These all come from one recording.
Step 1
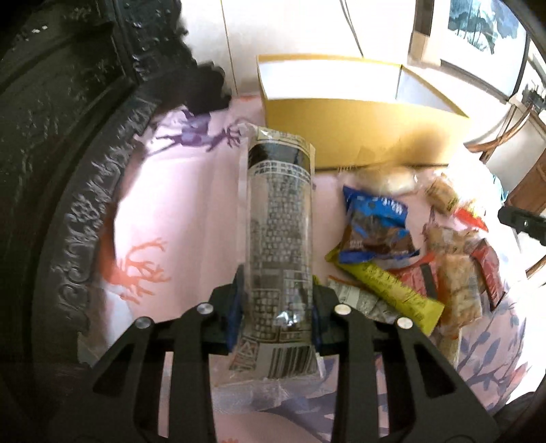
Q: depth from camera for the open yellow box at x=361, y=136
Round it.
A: It's 23cm away.
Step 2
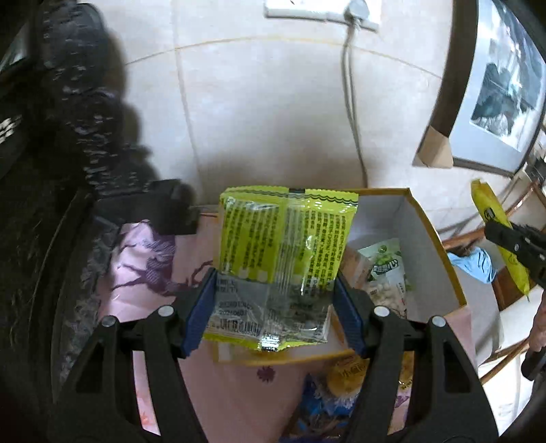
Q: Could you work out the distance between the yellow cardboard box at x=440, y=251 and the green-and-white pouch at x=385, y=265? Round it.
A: 11cm or so.
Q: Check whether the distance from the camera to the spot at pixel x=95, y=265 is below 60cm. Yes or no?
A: Yes
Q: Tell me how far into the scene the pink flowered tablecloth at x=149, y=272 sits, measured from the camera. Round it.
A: Estimated at 34cm.
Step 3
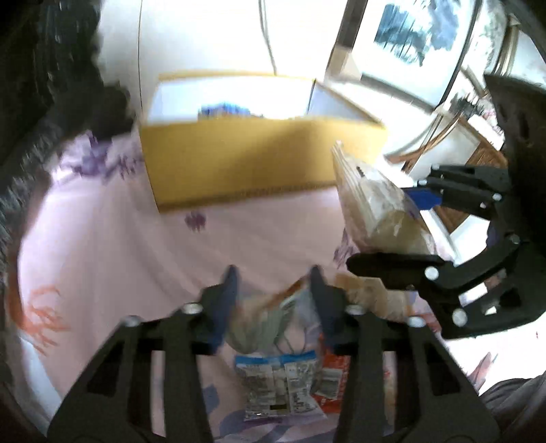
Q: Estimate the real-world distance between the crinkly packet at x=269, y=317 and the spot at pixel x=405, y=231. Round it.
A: 15cm or so.
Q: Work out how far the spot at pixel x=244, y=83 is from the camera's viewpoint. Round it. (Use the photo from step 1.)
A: 44cm or so.
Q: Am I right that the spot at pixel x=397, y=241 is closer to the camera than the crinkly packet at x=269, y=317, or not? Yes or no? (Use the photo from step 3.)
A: Yes
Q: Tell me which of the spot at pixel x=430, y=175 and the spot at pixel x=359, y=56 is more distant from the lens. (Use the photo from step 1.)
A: It would be the spot at pixel x=359, y=56.
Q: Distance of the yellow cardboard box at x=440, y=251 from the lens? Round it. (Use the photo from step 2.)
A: It's about 25cm away.
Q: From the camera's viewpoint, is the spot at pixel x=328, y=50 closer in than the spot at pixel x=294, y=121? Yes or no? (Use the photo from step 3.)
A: No
